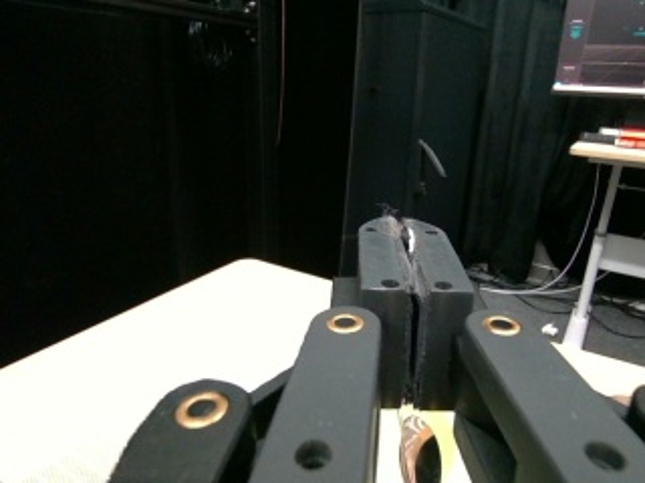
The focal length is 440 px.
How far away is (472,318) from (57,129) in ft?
4.077

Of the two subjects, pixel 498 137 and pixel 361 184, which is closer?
pixel 361 184

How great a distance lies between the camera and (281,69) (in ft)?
4.670

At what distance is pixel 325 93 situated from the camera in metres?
1.368

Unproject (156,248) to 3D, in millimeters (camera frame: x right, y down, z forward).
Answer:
(-498, 21, 1372)

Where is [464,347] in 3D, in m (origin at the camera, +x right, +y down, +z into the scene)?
(0.024, 0.018, 0.073)

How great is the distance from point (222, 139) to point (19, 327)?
29.76 inches

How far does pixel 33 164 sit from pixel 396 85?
1041mm

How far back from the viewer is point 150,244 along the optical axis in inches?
53.29

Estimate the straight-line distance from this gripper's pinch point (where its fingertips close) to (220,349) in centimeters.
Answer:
40.9

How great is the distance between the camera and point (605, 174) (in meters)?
1.665

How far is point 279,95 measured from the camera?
145.0cm

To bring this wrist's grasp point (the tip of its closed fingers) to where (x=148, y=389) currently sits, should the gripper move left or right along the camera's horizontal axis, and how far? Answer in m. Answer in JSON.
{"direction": "left", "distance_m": 0.181}

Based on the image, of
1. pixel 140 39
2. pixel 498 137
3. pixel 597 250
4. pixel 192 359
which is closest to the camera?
pixel 192 359

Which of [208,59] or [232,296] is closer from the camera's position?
[232,296]

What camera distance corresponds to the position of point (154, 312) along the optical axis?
56.1 cm

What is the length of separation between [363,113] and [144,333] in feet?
3.922

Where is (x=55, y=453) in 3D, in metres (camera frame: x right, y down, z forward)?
(-0.207, 0.166, 0.358)

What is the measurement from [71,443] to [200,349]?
144 mm

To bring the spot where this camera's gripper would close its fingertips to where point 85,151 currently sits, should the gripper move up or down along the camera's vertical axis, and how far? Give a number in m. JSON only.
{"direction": "up", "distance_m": 0.232}

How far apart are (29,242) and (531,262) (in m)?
1.887

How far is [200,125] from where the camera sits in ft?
4.536

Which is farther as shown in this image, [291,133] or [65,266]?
[291,133]

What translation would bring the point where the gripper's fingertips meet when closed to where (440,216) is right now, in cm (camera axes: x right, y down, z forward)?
(47.9, -11.3, 169.9)

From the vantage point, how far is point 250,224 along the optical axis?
1595 millimetres

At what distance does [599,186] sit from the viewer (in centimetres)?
169.3

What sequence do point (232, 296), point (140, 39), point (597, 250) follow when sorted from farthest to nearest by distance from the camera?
point (597, 250)
point (140, 39)
point (232, 296)
